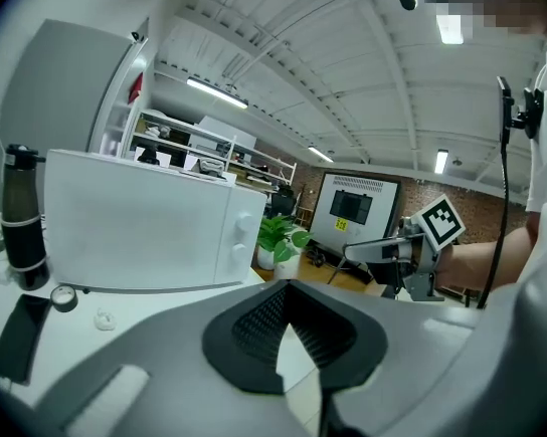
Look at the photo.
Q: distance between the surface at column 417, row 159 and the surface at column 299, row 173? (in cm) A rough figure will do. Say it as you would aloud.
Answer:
Three hundred fifty-one centimetres
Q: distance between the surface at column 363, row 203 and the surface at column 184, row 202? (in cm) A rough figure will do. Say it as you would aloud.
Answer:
Seventy-one centimetres
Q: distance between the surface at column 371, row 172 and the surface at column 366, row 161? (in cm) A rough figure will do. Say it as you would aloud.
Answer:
Thirty-eight centimetres
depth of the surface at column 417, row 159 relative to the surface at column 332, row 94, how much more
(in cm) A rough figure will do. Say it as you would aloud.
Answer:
Sixty-three centimetres
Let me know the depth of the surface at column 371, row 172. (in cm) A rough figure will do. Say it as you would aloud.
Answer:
Three hundred eighty-one centimetres
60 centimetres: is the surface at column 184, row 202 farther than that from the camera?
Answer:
Nope
